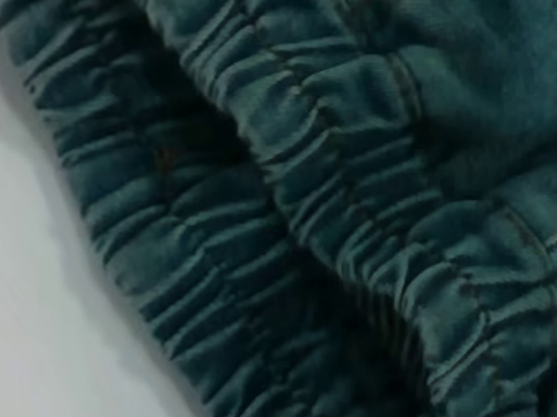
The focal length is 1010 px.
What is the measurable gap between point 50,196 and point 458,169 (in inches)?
3.48

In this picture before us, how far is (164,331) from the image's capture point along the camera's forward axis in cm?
20.5

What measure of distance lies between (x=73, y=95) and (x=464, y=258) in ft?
0.292

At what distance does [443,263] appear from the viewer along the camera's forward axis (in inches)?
7.95

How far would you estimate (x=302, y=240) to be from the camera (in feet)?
0.689

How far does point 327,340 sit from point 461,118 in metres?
0.059

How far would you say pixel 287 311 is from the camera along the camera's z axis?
212mm

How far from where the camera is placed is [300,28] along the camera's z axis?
0.220 m

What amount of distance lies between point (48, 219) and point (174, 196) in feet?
0.086

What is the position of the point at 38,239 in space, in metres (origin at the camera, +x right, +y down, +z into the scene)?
(-0.049, 0.006, 0.210)

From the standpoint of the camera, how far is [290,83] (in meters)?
0.213

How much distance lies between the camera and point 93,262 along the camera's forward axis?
0.212 m

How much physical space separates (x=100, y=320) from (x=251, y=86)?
0.057 metres

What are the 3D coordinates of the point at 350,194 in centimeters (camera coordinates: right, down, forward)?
(1.5, -0.3, 21.1)

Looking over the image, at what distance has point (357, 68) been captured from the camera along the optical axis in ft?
0.720

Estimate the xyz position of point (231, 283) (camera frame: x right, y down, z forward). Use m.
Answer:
(-0.010, 0.016, 0.210)

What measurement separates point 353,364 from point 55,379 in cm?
6.0

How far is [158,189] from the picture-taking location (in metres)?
0.214
